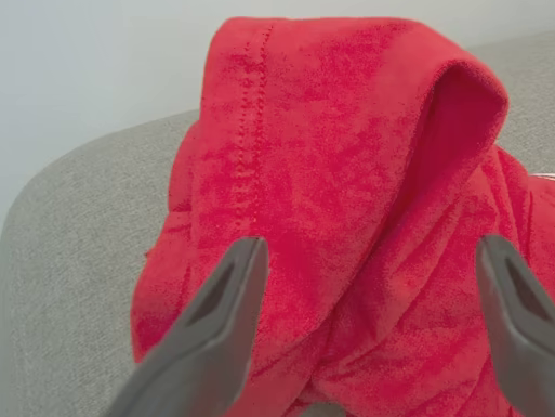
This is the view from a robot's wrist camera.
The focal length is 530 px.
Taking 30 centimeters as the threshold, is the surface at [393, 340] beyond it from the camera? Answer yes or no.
No.
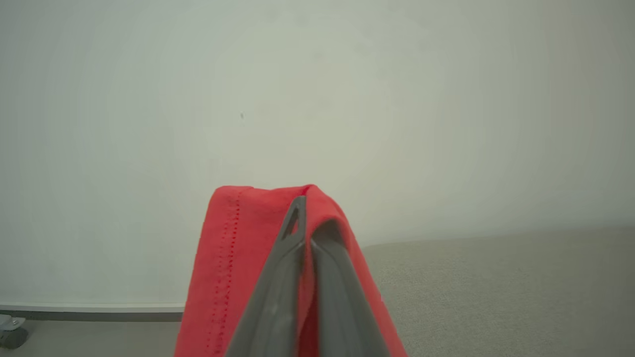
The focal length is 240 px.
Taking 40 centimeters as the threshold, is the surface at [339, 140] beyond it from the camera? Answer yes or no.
Yes.
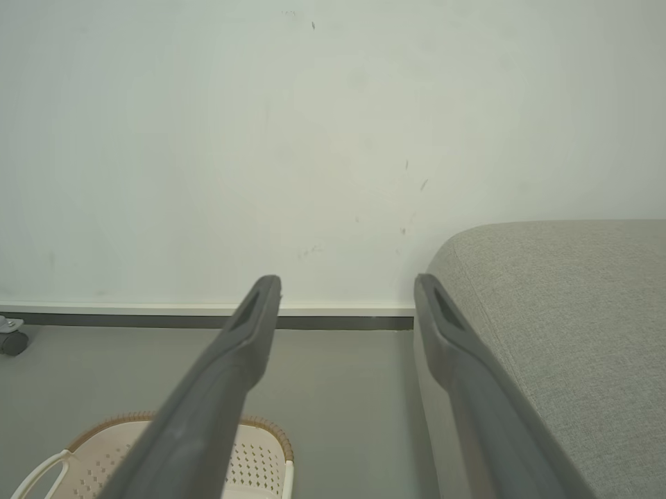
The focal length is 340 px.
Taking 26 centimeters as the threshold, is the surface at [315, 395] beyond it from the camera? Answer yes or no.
Yes.
